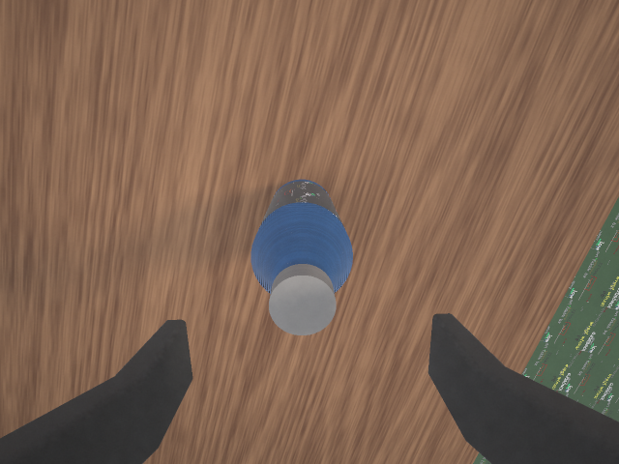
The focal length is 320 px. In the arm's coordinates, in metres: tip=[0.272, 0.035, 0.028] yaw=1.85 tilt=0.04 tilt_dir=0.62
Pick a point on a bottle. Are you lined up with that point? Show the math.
Bottle: at (302, 244)
Spot straight below the gripper: (307, 295)
Offset right in the picture ≈ -0.002 m
Offset up in the picture ≈ 0.013 m
Picture right, in the arm's axes = (cos(yaw), sin(yaw)) = (cos(1.85), sin(1.85)) = (-0.276, 0.961)
Picture up, in the arm's axes = (-sin(yaw), cos(yaw)) = (-0.961, -0.276)
Move = offset right × picture right + offset up × picture up = -0.002 × (-0.276, 0.961) + 0.013 × (-0.961, -0.276) = (-0.012, -0.006) m
New position = tip + move = (0.272, 0.035) + (-0.012, -0.006) = (0.260, 0.029) m
Length of the move = √((-0.012)² + (-0.006)²) = 0.013 m
Lined up (within 0.02 m)? 0.013 < 0.02, so yes
